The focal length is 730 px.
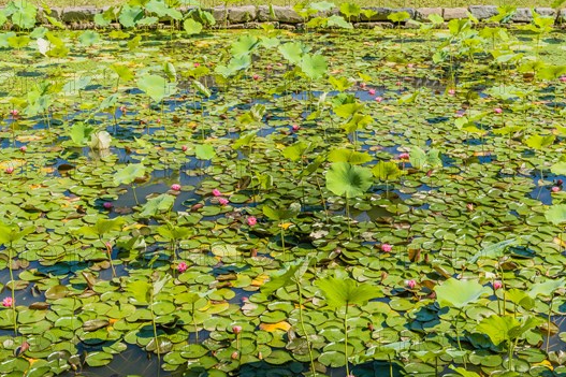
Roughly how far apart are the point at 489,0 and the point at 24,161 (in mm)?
6706

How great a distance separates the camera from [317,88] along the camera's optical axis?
6265 mm

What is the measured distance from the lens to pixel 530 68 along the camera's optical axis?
587cm

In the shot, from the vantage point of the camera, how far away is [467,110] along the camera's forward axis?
5.61 m

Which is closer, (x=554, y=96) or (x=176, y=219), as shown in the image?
(x=176, y=219)

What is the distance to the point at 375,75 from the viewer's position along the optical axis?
21.9ft

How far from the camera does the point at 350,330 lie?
9.18 ft

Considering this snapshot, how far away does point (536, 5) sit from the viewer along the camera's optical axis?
29.9 feet

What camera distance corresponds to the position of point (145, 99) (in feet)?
19.3

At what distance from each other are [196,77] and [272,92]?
30.3 inches

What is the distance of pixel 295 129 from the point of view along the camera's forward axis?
16.8 feet

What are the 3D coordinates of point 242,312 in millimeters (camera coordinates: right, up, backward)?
(-165, -498, -2915)

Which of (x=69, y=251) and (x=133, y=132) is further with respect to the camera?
(x=133, y=132)

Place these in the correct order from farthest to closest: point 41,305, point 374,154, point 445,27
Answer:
point 445,27 → point 374,154 → point 41,305

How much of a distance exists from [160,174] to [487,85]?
10.9 feet

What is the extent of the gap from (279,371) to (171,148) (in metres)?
2.49

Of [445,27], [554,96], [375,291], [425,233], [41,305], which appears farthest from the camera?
[445,27]

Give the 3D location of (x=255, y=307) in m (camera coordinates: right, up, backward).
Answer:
(-0.11, -0.49, -2.94)

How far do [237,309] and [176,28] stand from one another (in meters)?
6.37

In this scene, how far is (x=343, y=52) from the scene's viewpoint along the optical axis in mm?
7581

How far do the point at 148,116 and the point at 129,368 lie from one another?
10.2 ft

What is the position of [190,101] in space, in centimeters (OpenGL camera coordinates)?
(-74, 70, -584)

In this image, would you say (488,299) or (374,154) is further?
(374,154)
